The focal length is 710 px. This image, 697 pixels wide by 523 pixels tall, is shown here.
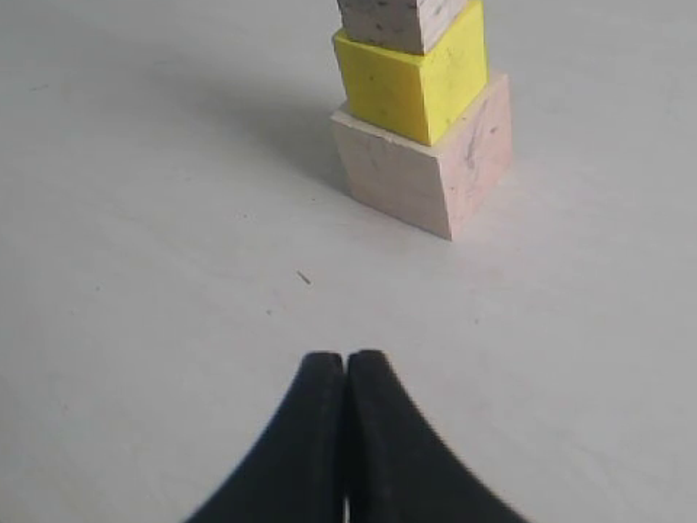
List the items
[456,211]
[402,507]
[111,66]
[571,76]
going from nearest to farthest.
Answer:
1. [402,507]
2. [456,211]
3. [571,76]
4. [111,66]

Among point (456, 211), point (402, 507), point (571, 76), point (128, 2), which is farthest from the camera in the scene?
point (128, 2)

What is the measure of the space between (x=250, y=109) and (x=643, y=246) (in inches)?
12.62

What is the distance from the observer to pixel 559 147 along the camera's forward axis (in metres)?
0.488

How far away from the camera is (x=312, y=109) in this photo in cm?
56.7

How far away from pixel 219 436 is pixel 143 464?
1.82 inches

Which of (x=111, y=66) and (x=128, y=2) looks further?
(x=128, y=2)

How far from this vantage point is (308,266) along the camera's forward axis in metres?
0.475

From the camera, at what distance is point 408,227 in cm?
47.6

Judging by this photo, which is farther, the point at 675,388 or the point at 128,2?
the point at 128,2

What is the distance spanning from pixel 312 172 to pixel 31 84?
0.329 metres

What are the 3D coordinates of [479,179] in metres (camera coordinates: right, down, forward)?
(0.084, -0.052, 0.455)

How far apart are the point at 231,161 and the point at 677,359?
13.25 inches

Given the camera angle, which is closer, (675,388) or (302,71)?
(675,388)

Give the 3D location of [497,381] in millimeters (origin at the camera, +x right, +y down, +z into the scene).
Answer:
(81, 65, 400)

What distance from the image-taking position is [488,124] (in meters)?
0.433

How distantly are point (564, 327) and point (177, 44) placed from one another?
17.68 inches

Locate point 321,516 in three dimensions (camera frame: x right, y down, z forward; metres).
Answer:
(-0.003, 0.026, 0.075)

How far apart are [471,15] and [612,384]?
20.7 cm

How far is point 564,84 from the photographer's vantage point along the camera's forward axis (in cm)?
52.3

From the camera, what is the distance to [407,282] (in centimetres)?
45.1

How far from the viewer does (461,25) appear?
36.7 cm

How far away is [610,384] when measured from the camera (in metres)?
0.386
